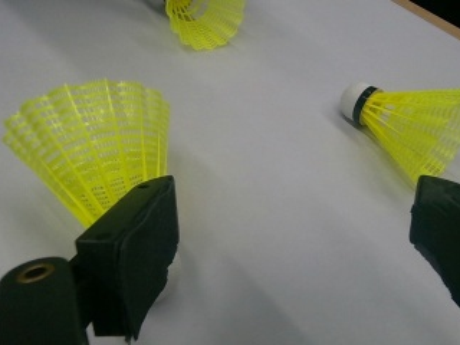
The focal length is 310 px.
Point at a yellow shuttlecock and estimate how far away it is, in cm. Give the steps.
Location: (86, 132)
Opposite edges: (39, 176), (159, 94)
Span in the image = √((159 − 39)² + (176 − 94)²) = 145 px
Physical span ≈ 5.3 cm
Depth = focal length × physical span / span in the image = 310 × 5.3 / 145 = 11.3 cm
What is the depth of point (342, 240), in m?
0.160
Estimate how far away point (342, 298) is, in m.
0.140
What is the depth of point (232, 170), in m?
0.174
